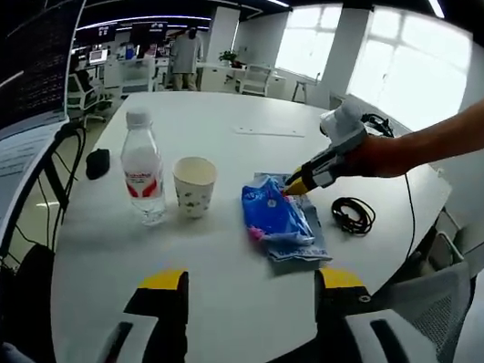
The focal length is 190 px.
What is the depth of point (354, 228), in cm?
35.7
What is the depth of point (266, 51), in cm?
435.9
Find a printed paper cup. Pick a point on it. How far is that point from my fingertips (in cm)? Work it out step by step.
Where the fingertips would meet: pixel (248, 262), depth ≈ 12.4 cm
Printed paper cup: pixel (195, 186), depth ≈ 25.4 cm
Ahead = object depth - fingertip depth = 25.4 - 12.4 = 13.0 cm
Right of the fingertips ≈ -7.4 cm
Down from the fingertips ≈ -5.3 cm
Straight-line distance = √(ahead² + right² + down²) = √(13.0² + (-7.4)² + (-5.3)²) = 15.9 cm
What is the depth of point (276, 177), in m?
0.40
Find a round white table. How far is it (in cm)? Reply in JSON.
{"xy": [228, 299], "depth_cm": 21.6}
